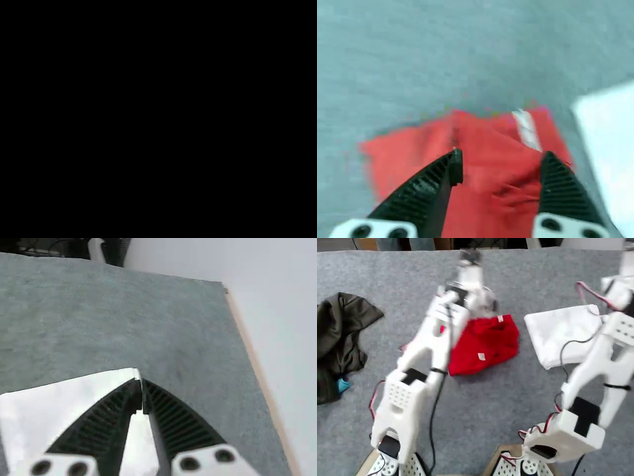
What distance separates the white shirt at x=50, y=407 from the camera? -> It's roughly 10.8 inches from the lens.
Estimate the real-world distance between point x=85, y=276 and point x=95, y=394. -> About 8.1 inches, straight-line.
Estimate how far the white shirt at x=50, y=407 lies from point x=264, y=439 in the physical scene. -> I get 13.1 inches.
